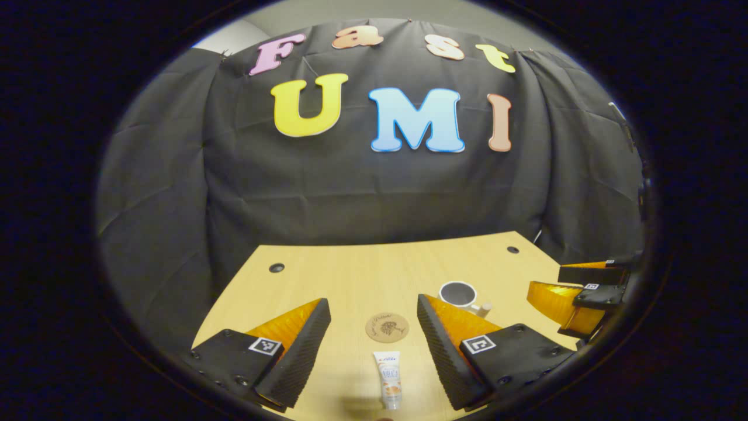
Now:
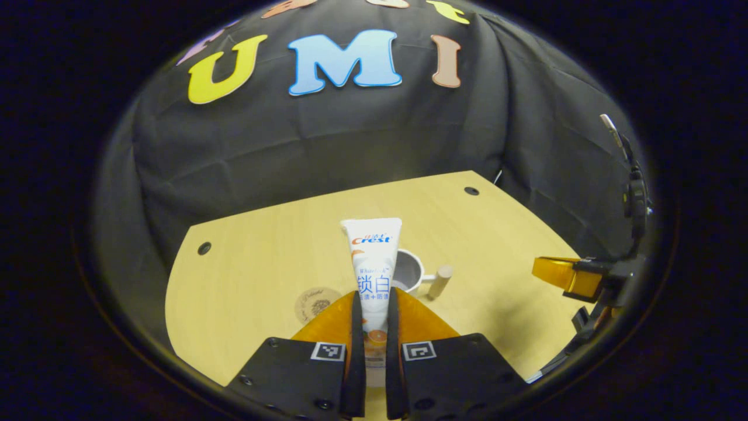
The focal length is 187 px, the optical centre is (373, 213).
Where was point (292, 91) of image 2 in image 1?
[374, 146]
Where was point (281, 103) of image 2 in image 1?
[363, 155]
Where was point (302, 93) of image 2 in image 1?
[383, 150]
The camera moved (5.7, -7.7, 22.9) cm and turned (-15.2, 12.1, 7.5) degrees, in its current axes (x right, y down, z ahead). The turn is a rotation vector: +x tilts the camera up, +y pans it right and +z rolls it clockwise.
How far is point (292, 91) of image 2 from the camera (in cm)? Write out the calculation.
Match in image 1: (374, 146)
Lens distortion: too large to triangulate
Depth ≈ 45.6 cm
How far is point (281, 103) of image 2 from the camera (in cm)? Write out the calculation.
Match in image 1: (363, 155)
Lens distortion: too large to triangulate
Depth ≈ 46.8 cm
